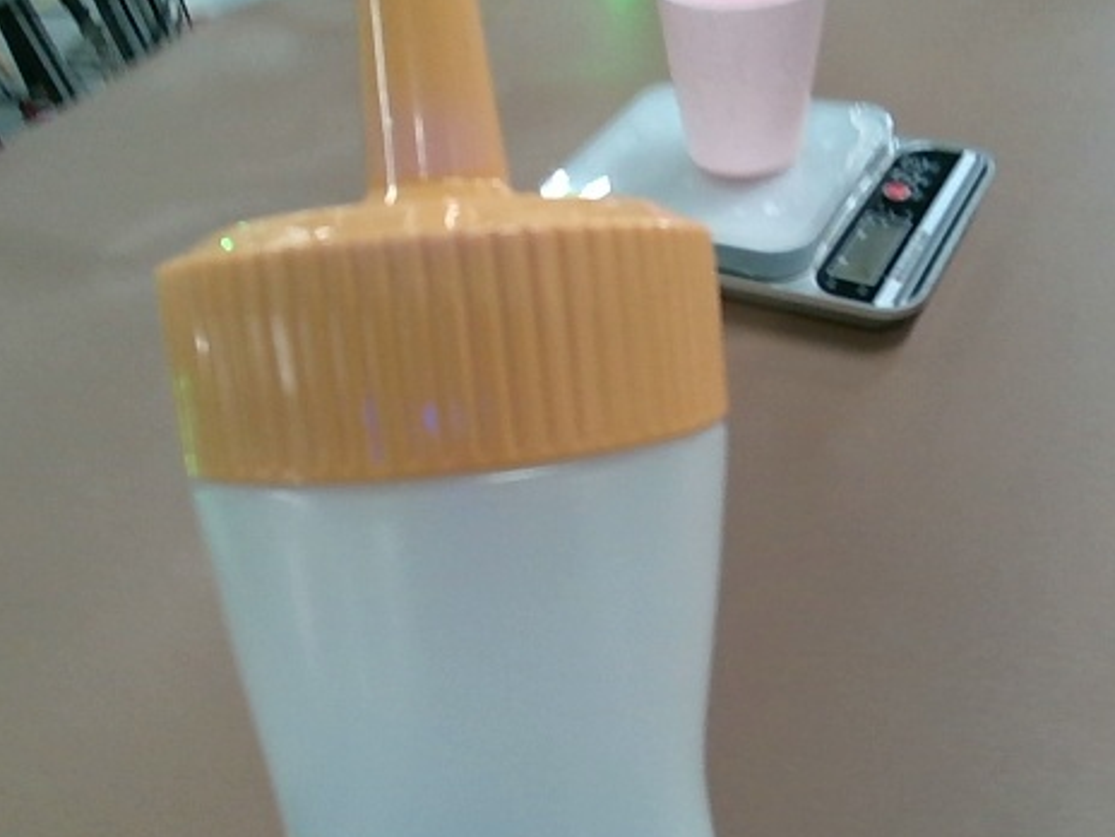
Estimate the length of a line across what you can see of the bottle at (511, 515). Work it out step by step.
True size ≈ 4.8 cm
Endpoints: (202, 531), (718, 505)
Size in the image = √((718 − 202)² + (531 − 505)²) = 517 px
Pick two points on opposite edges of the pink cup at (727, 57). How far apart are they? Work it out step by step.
True size ≈ 6.5 cm
Endpoints: (669, 57), (815, 57)
Size in the image = 815 − 669 = 146 px
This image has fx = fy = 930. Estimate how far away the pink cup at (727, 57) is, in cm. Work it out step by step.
Depth = focal length × true size ÷ size in the image = 930 × 6.5 ÷ 146 = 41.4 cm
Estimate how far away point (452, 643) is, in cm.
7.6
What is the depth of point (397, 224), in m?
0.071
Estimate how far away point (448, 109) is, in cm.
8.6
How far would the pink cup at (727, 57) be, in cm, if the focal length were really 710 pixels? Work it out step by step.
Depth = focal length × true size ÷ size in the image = 710 × 6.5 ÷ 146 = 31.6 cm
